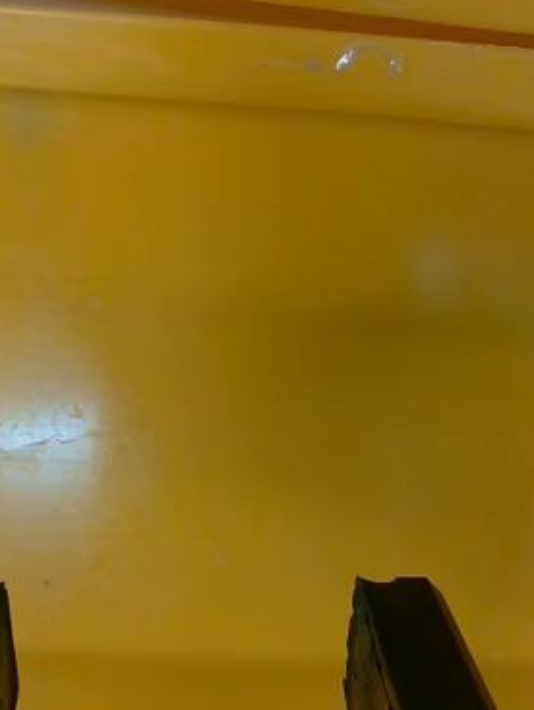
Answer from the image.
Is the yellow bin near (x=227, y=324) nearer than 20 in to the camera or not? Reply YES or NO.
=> YES.
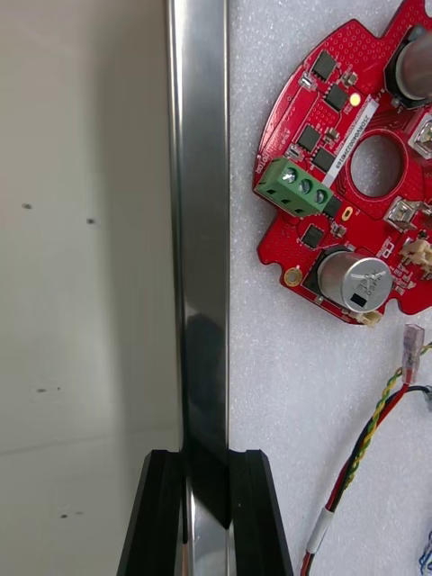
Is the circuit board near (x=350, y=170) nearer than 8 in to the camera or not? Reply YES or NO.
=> YES.
